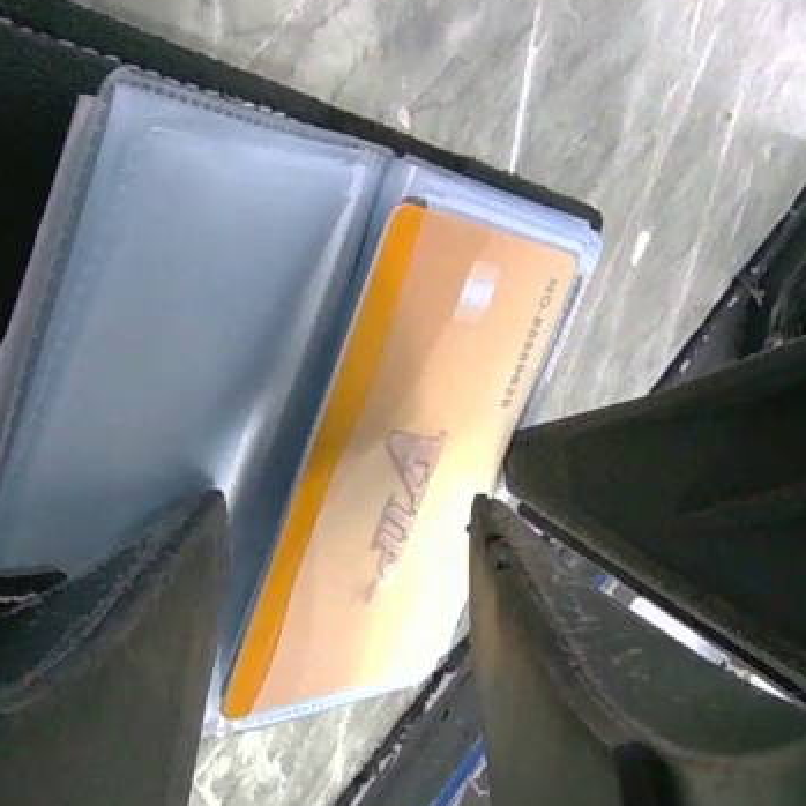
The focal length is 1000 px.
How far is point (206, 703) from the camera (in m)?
0.150
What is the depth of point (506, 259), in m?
0.163
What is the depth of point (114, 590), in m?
0.103
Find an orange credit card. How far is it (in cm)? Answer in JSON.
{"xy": [467, 287], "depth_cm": 15.8}
